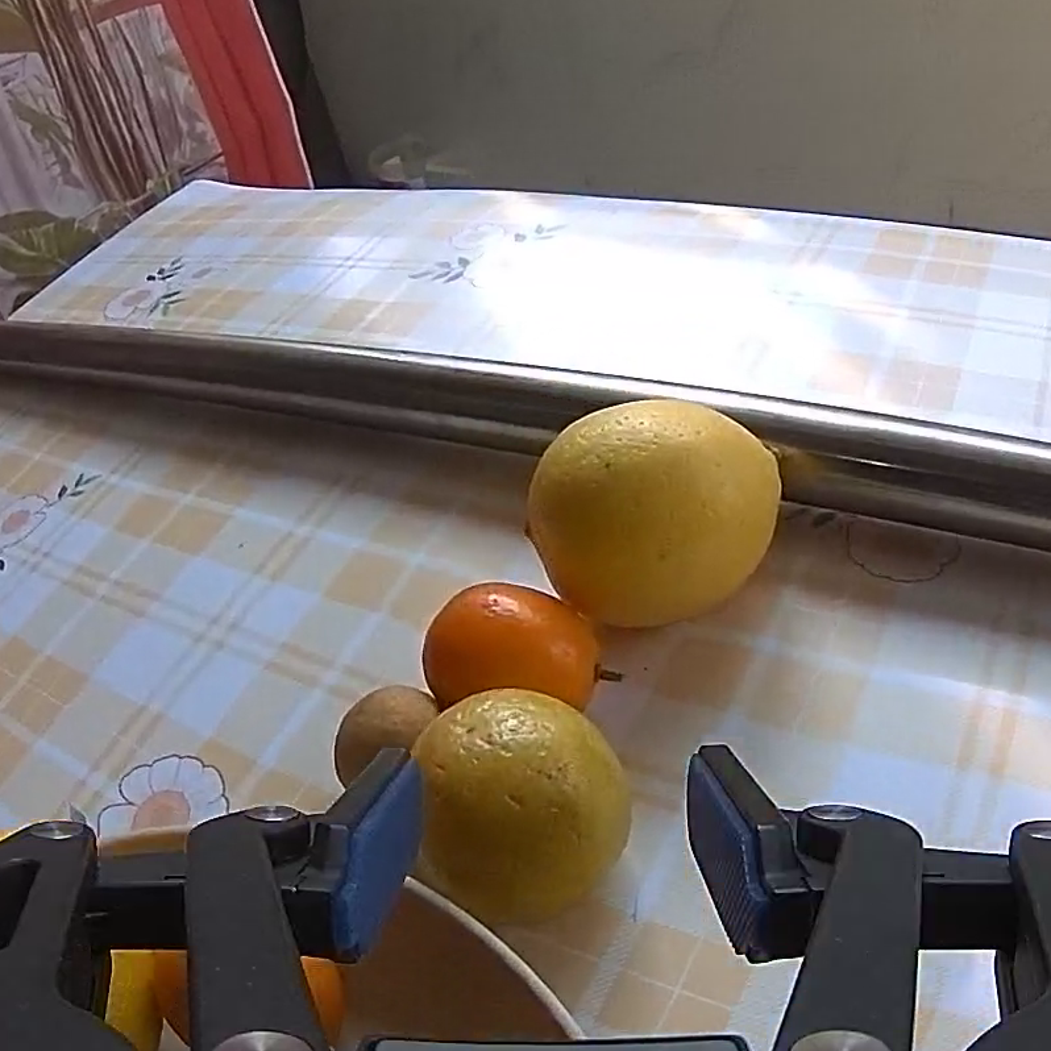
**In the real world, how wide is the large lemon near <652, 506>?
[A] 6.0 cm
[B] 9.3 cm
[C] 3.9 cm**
[A]

